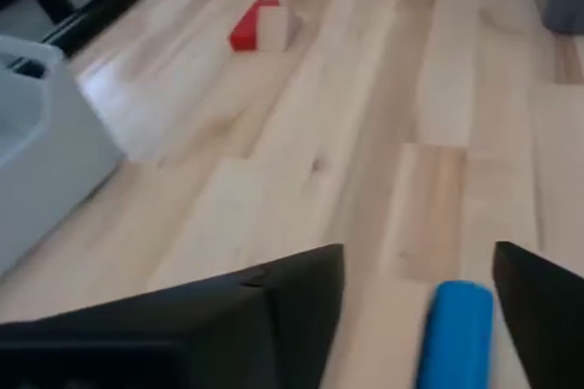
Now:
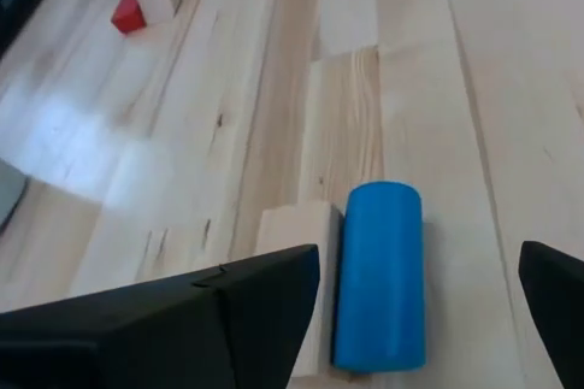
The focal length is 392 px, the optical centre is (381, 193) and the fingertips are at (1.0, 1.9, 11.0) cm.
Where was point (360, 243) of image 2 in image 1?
[444, 341]
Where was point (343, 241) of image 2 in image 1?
[429, 335]
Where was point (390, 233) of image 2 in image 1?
[471, 332]
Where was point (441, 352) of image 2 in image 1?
out of view
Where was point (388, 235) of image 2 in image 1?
[469, 333]
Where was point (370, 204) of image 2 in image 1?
[455, 302]
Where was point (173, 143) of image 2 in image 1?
[269, 172]
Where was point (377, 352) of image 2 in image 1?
out of view
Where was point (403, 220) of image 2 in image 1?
[480, 324]
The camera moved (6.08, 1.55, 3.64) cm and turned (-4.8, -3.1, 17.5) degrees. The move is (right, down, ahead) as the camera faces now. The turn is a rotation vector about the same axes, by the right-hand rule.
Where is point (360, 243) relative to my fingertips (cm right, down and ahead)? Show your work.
Match in image 1: (444, 341)
Lens distortion: small
Corrected for the turn = (444, 341) rotated by (4.8, 3.1, -17.5) degrees = (500, 278)
Disparity in x = 500 - 360 = 140 px
Pixels from centre = 500 - 381 = 119 px
Depth = (focal length * move right - pixels from centre * move ahead) / disparity = (392 * 6.08 - 119 * 3.64) / 140 = (2383.36 - 433.16) / 140 = 1950.2 / 140 = 13.9 cm
Right of the camera = (x - centre x) * depth / focal length = (360 - 381) * 13.9 / 392 = -0.7 cm
Down from the camera = (y - centre y) * depth / focal length = (243 - 193) * 13.9 / 392 = 1.8 cm
Offset = (right, down, depth) - fingertips = (-0.7, 1.8, 13.9) - (1.0, 1.9, 11.0) = (-1.7, -0.1, 2.9) cm
Would the fingertips close on that exact spot? no
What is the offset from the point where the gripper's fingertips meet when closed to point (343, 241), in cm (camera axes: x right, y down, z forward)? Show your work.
Match in image 1: (429, 335)
Lens distortion: small
Corrected for the turn = (429, 335) rotated by (4.8, 3.1, -17.5) degrees = (484, 277)
Disparity in x = 484 - 343 = 141 px
Pixels from centre = 484 - 381 = 103 px
Depth = (focal length * move right - pixels from centre * move ahead) / disparity = (392 * 6.08 - 103 * 3.64) / 141 = (2383.36 - 374.92) / 141 = 2008.44 / 141 = 14.2 cm
Right of the camera = (x - centre x) * depth / focal length = (343 - 381) * 14.2 / 392 = -1.4 cm
Down from the camera = (y - centre y) * depth / focal length = (241 - 193) * 14.2 / 392 = 1.7 cm
Offset = (right, down, depth) - fingertips = (-1.4, 1.7, 14.2) - (1.0, 1.9, 11.0) = (-2.4, -0.2, 3.2) cm
Would the fingertips close on that exact spot? no
